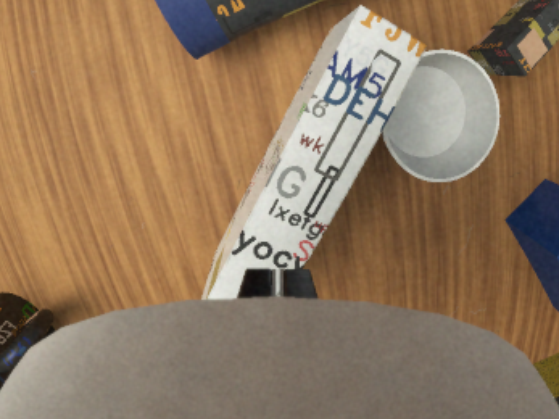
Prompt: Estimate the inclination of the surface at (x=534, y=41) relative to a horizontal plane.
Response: About 0 degrees

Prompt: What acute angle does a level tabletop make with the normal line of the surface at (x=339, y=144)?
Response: About 90 degrees

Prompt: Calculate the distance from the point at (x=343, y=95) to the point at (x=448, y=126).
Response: About 8.8 cm

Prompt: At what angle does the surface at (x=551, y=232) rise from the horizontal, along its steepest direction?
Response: About 90 degrees

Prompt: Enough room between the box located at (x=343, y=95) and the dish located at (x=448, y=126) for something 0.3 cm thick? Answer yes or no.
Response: Yes

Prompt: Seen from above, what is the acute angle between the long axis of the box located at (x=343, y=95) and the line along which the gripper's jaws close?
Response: About 63 degrees

